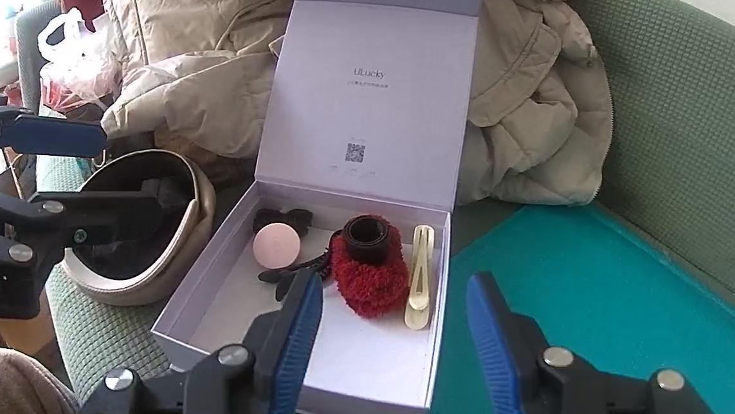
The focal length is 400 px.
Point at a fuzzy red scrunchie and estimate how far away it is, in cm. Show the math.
Location: (372, 289)
Edges: (335, 279), (406, 266)
Span in pixels = √((406 - 335)² + (279 - 266)²) = 72 px
Physical span ≈ 6.7 cm
Distance from the camera = focal length × physical span / span in pixels = 400 × 6.7 / 72 = 37.2 cm
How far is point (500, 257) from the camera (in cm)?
44.5
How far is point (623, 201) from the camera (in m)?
0.545
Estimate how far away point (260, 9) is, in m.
0.464
